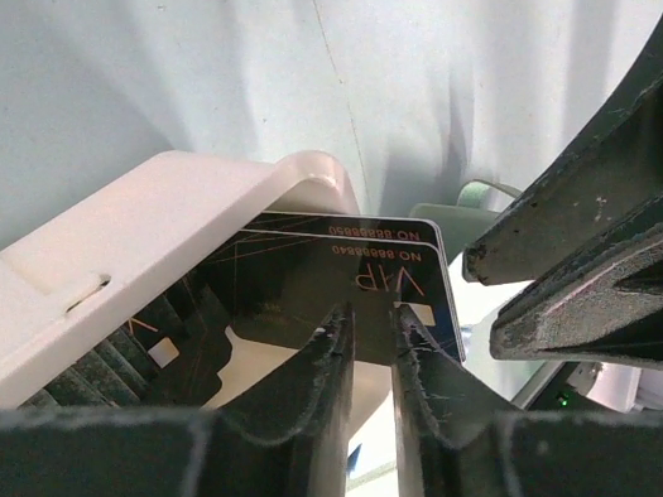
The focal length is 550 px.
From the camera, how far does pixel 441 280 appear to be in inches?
5.19

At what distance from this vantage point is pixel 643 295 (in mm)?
127

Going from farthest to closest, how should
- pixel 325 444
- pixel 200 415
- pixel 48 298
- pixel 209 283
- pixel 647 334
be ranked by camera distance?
pixel 209 283
pixel 647 334
pixel 48 298
pixel 325 444
pixel 200 415

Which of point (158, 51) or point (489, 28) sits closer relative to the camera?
point (158, 51)

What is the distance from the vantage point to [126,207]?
5.42 inches

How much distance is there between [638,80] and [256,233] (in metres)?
0.115

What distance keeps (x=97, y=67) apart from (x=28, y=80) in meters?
0.017

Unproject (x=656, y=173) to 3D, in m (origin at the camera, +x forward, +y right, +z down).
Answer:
(0.150, 0.095, -0.022)

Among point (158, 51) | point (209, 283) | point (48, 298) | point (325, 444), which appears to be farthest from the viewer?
point (209, 283)

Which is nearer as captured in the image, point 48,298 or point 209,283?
point 48,298

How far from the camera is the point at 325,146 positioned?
20.9cm

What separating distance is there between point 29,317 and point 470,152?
0.732 feet

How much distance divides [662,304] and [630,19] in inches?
12.89

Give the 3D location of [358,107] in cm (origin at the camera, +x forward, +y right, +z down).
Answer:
(21.4, 1.1, -5.6)

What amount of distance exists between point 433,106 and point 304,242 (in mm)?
130

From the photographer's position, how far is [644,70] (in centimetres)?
14.3

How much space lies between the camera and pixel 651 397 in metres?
0.763

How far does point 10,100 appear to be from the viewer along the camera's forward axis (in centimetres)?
13.6

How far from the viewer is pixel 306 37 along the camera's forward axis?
0.615ft

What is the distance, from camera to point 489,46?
0.262 metres

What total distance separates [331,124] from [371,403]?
0.104 m

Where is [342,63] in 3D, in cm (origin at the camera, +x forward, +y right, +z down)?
(20.2, 0.5, -6.9)

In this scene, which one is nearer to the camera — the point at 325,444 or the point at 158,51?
the point at 325,444
